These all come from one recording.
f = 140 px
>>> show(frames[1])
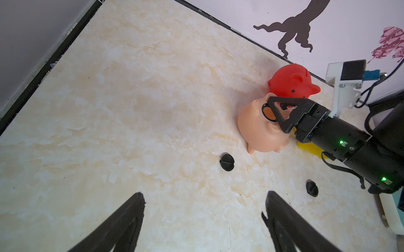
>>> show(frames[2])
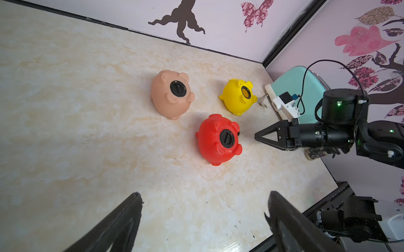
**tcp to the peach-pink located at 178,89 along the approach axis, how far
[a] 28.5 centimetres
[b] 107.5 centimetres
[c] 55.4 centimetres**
a

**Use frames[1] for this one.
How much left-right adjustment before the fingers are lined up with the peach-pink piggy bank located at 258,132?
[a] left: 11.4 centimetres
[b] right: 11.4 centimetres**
b

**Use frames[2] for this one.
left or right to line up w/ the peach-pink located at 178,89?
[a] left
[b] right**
a

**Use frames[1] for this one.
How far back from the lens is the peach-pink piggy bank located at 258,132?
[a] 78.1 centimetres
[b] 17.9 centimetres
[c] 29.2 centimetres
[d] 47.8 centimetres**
c

